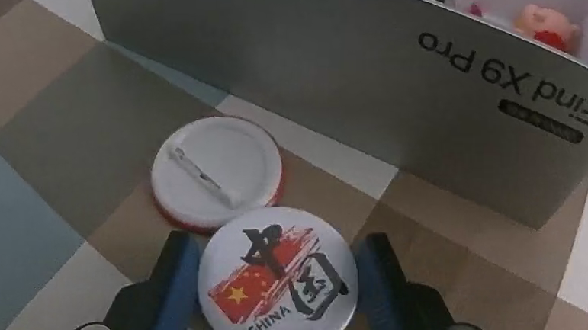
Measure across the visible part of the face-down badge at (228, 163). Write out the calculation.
Physical size ≈ 4.1 cm
Edge pixels: (154, 198), (275, 142)
Size in the image = sqrt((275 - 154)^2 + (198 - 142)^2) = 133 px
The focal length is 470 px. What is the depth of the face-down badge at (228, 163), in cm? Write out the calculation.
Distance from the camera = focal length * physical size / size in the image = 470 * 4.1 / 133 = 14.5 cm
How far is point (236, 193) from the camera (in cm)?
13.7
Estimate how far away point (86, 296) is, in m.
0.119
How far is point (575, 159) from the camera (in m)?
0.102
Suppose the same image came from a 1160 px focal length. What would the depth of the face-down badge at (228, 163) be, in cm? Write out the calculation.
Distance from the camera = focal length * physical size / size in the image = 1160 * 4.1 / 133 = 35.8 cm
